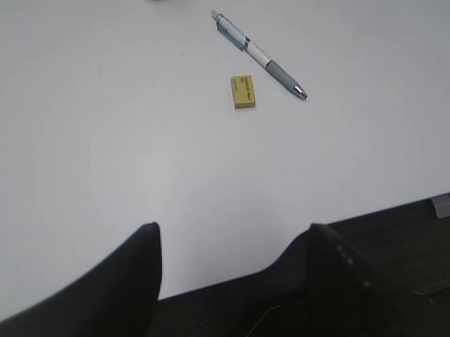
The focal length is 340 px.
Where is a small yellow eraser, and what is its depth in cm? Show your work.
Position in the image: (242, 90)
Edges: (240, 76), (245, 107)
Apparent span = sqrt((245 - 240)^2 + (107 - 76)^2) = 31 px
Physical span: about 3.4 cm
Distance = focal length * physical span / apparent span = 340 * 3.4 / 31 = 37.3 cm
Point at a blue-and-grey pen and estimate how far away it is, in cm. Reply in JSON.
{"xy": [226, 27], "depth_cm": 38.6}
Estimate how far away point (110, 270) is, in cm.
8.6
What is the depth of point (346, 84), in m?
0.375
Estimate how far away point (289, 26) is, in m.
0.400
